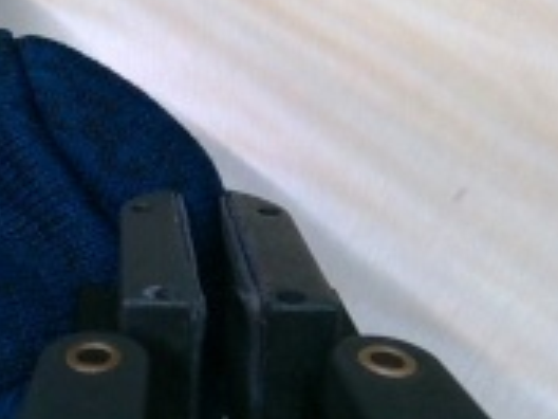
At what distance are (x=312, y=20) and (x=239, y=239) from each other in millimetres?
89

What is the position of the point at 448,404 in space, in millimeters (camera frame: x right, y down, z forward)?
(14, 17, 65)

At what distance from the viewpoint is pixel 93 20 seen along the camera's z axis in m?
0.160

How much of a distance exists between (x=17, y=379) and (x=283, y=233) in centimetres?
3.9

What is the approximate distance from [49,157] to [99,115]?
0.036ft

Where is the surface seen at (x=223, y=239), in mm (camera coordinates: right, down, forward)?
(-8, 4, 97)

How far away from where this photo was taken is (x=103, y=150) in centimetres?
10.1

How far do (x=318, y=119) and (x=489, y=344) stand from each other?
0.056 m

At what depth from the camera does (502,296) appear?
0.141 meters

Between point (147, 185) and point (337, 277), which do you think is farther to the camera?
point (337, 277)

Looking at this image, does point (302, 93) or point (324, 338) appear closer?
point (324, 338)

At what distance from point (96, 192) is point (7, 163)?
1.4cm

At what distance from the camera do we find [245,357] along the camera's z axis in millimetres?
78

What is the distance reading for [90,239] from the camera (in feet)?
0.308

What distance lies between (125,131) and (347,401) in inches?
2.23

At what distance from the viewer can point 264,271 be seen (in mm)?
81

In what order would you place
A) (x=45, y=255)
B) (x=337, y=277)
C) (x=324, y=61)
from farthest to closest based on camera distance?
(x=324, y=61) → (x=337, y=277) → (x=45, y=255)

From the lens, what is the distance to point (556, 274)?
14.4cm

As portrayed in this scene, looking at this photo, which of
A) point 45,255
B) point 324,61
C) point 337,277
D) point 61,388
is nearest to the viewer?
point 61,388

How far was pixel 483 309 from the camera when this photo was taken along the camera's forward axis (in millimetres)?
140

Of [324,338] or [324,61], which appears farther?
[324,61]

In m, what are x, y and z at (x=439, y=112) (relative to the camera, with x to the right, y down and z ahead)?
(0.033, -0.021, 0.157)

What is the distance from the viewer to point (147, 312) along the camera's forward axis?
0.071 m
